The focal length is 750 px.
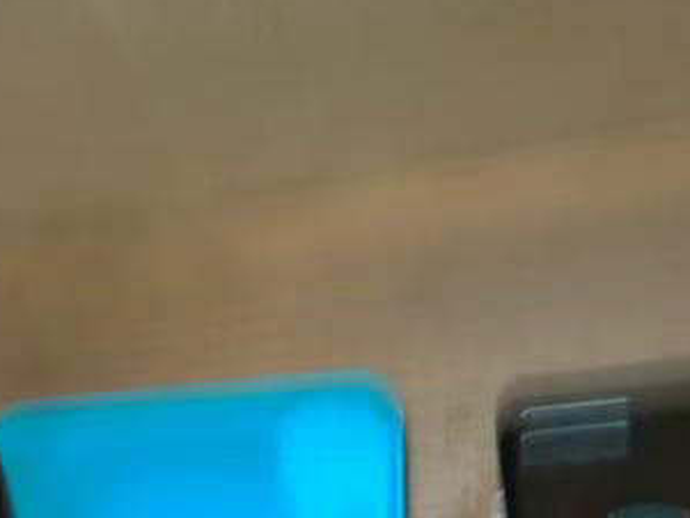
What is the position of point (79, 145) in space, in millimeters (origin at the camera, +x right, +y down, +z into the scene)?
(-270, -116, 756)

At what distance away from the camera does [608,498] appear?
1.775 feet

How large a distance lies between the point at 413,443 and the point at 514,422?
8.3 cm

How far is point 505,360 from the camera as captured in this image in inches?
25.06

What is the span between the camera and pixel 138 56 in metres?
0.665

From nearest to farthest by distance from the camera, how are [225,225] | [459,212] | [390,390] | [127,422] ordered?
[390,390] → [127,422] → [459,212] → [225,225]

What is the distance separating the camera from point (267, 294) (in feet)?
2.493

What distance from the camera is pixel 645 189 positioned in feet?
2.322

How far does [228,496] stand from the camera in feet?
2.069

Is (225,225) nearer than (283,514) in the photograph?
No

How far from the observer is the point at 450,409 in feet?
2.045

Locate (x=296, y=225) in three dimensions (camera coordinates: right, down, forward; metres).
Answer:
(-0.052, -0.037, 0.810)

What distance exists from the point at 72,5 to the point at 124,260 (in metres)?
0.314

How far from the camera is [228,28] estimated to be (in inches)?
25.07

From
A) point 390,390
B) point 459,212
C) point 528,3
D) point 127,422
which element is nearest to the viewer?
point 528,3

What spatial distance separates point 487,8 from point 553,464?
367 mm

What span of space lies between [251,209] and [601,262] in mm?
368

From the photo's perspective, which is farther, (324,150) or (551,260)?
(324,150)

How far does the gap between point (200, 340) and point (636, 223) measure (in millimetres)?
434

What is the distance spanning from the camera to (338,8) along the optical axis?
2.012ft

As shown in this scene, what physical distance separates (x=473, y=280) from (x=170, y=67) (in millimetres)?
341

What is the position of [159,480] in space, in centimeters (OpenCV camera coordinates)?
(-16.0, 19.1, 65.9)
